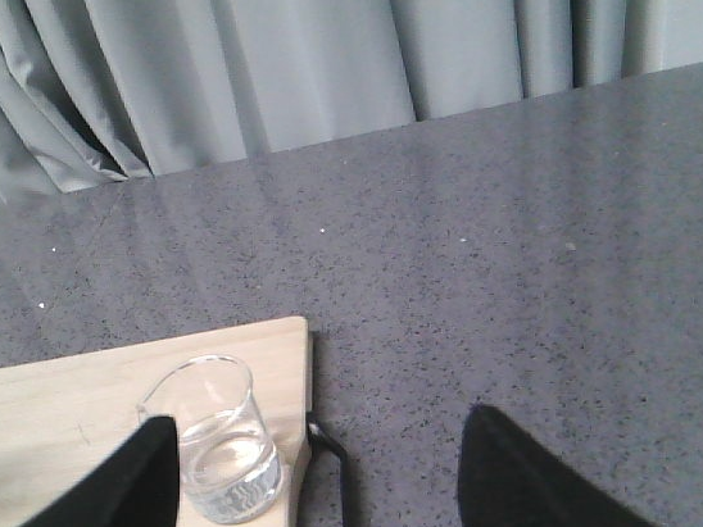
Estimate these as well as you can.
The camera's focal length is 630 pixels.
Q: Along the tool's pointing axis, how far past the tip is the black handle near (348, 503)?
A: 13.3 centimetres
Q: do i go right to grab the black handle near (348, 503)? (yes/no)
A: yes
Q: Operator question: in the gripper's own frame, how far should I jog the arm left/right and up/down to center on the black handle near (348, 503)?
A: 1.2 centimetres right, 12.1 centimetres down
